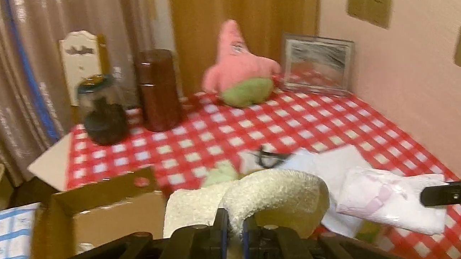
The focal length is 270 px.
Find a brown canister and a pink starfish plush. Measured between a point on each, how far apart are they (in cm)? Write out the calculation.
Brown canister: pixel (161, 105), depth ≈ 65.2 cm
Pink starfish plush: pixel (240, 74), depth ≈ 69.1 cm
Difference in the image plane ≈ 21.9 cm
Depth difference = 69.1 - 65.2 = 3.9 cm
Distance = sqrt(difference in the image plane^2 + depth difference^2) = sqrt(21.9^2 + 3.9^2) = 22.2 cm
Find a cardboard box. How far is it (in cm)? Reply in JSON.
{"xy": [83, 218], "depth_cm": 46.0}
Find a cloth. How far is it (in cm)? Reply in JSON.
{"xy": [383, 197], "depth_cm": 23.9}
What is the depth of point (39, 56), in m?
1.187
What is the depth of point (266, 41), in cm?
83.3
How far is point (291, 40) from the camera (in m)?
0.752
